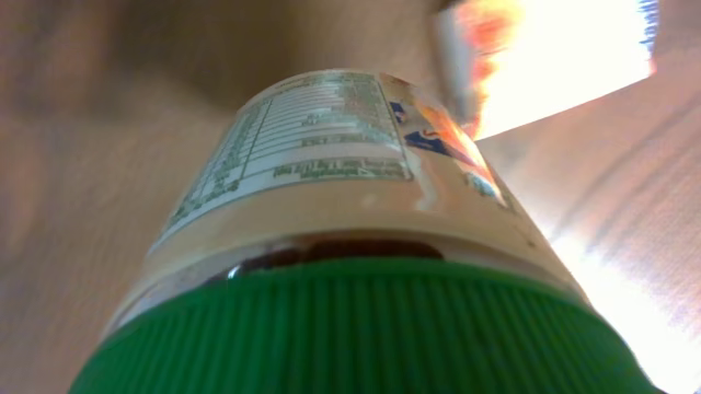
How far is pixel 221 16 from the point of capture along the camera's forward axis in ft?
0.472

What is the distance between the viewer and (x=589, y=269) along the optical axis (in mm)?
219

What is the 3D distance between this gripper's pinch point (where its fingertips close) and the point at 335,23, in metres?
0.122

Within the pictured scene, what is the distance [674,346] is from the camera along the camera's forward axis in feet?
0.843

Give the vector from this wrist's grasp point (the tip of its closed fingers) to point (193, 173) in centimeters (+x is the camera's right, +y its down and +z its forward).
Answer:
(-7.1, -4.5, 6.9)

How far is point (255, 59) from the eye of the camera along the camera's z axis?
0.151 meters

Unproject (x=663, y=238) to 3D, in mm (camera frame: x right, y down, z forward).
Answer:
(197, 27, 220)

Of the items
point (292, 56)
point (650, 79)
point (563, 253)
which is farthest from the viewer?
point (563, 253)

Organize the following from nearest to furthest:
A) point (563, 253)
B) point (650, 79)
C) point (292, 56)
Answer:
1. point (292, 56)
2. point (650, 79)
3. point (563, 253)

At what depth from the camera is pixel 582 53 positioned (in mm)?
170

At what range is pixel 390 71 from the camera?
0.530 feet

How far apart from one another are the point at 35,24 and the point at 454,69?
0.172 m

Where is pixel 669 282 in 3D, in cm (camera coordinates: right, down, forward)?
(21.4, 5.8, 23.4)

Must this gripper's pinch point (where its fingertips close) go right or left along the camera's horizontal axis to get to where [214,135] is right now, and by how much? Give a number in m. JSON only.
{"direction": "left", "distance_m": 0.060}

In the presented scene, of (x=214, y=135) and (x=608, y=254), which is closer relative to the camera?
(x=214, y=135)

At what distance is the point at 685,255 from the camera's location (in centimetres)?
22.7

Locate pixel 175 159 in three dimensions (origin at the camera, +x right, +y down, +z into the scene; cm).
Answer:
(-7.8, -1.6, 16.0)

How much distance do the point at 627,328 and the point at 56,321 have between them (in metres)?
0.348

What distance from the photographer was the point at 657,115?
7.47 inches

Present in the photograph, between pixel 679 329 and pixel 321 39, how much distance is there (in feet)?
1.028

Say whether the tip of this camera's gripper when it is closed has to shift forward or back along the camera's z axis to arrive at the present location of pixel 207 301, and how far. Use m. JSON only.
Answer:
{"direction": "back", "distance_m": 0.044}

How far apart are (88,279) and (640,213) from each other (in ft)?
1.004

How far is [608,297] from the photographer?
229 millimetres

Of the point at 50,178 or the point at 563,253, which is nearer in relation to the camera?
the point at 50,178

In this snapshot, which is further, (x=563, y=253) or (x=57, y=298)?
(x=563, y=253)

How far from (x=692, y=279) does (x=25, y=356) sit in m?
0.400

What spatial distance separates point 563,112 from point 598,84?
0.021 m
